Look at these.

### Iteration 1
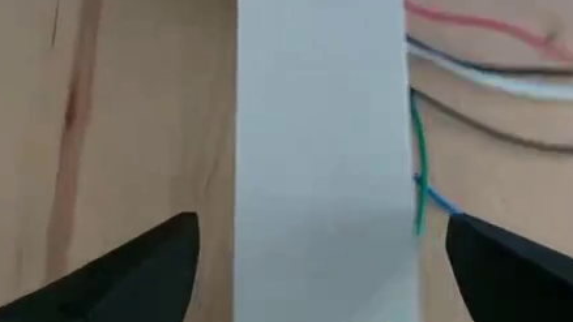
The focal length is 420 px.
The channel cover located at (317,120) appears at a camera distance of 12 cm.
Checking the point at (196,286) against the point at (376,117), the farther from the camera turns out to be the point at (196,286).
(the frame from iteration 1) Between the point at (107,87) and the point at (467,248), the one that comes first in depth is the point at (467,248).

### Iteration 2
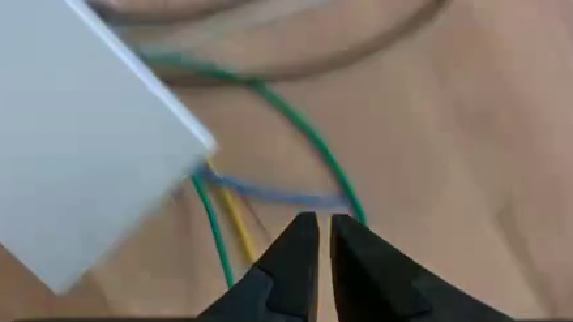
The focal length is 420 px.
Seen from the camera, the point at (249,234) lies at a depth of 15 cm.
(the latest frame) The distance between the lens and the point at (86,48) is 8 cm.
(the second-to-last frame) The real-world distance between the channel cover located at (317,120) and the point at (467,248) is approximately 5 cm.
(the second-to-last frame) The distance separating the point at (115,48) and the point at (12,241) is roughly 9 cm.
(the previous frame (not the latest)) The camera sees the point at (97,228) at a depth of 16 cm.
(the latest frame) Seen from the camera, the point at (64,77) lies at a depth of 8 cm.
